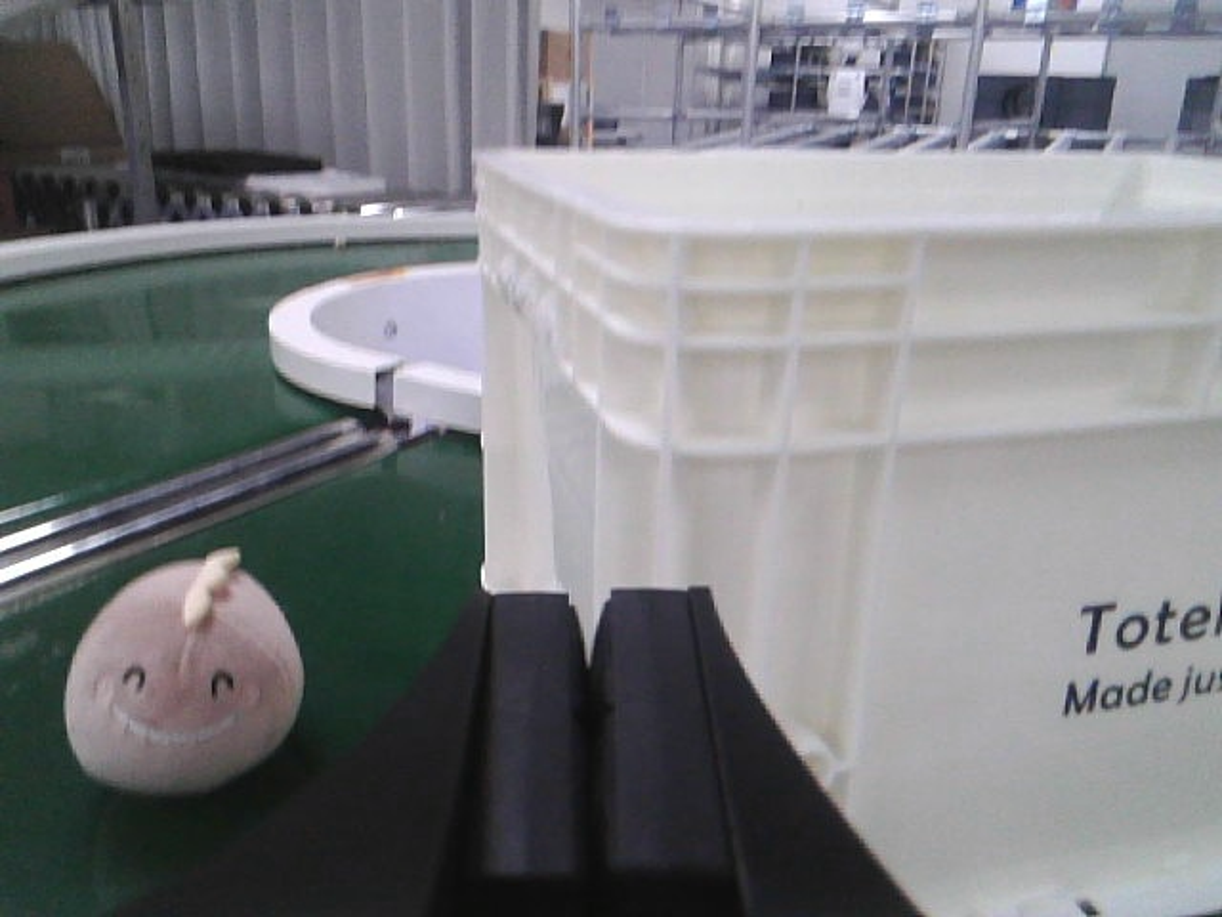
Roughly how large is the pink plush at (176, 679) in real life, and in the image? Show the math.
Physical size ~ 7.9 cm
Edge pixels: (130, 586), (226, 779)
Apparent size = sqrt((226 - 130)**2 + (779 - 586)**2) = 216 px
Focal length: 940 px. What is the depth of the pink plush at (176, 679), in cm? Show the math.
Distance = focal length * physical size / apparent size = 940 * 7.9 / 216 = 34.4 cm
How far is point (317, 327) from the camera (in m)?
0.976
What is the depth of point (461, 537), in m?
0.568
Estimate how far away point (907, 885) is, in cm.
28.0
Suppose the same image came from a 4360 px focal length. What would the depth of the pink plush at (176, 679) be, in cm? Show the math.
Distance = focal length * physical size / apparent size = 4360 * 7.9 / 216 = 159.5 cm
